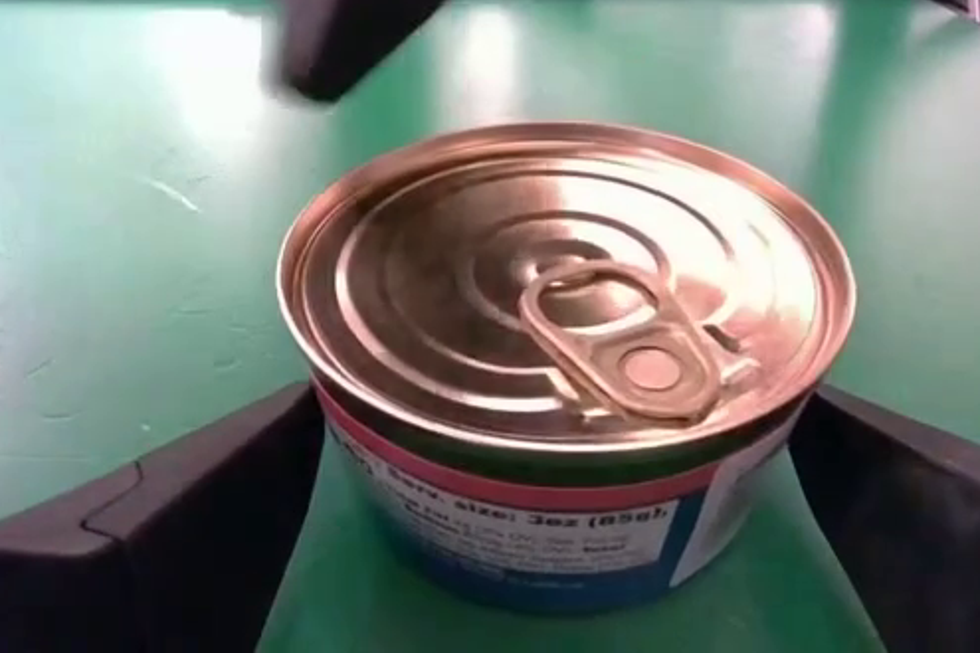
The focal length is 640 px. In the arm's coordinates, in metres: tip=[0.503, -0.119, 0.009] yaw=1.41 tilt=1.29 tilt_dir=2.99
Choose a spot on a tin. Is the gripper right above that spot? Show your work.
Tin: at (567, 293)
Going straight down, the gripper lands at: (563, 414)
Gap right in the picture ≈ -0.001 m
Gap up in the picture ≈ -0.005 m (measured in the arm's xy plane; from this camera angle, the point appears above the landing spot)
Picture right, in the arm's axes = (cos(yaw), sin(yaw)) = (cos(1.41), sin(1.41)) = (0.160, 0.987)
Picture up, in the arm's axes = (-sin(yaw), cos(yaw)) = (-0.987, 0.160)
Move = gap right · picture right + gap up · picture up = -0.001 · (0.160, 0.987) + (-0.005) · (-0.987, 0.160) = (0.005, -0.002) m
Target = tip + move = (0.503, -0.119) + (0.005, -0.002) = (0.508, -0.121) m
Length of the move = √(0.005² + (-0.002)²) = 0.005 m
Lined up (within 0.02 m)? 0.005 < 0.02, so yes
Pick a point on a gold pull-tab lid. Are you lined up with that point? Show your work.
Gold pull-tab lid: at (642, 367)
Going straight down, the gripper lands at: (563, 414)
Gap right in the picture ≈ 0.007 m
Gap up in the picture ≈ -0.020 m (measured in the arm's xy plane; from this camera angle, the point appears above the landing spot)
Picture right, in the arm's axes = (cos(yaw), sin(yaw)) = (cos(1.41), sin(1.41)) = (0.160, 0.987)
Picture up, in the arm's axes = (-sin(yaw), cos(yaw)) = (-0.987, 0.160)
Move = gap right · picture right + gap up · picture up = 0.007 · (0.160, 0.987) + (-0.020) · (-0.987, 0.160) = (0.021, 0.004) m
Target = tip + move = (0.503, -0.119) + (0.021, 0.004) = (0.524, -0.115) m
Length of the move = √(0.021² + 0.004²) = 0.021 m
Lined up (within 0.02 m)? 0.021 ≥ 0.02, so no
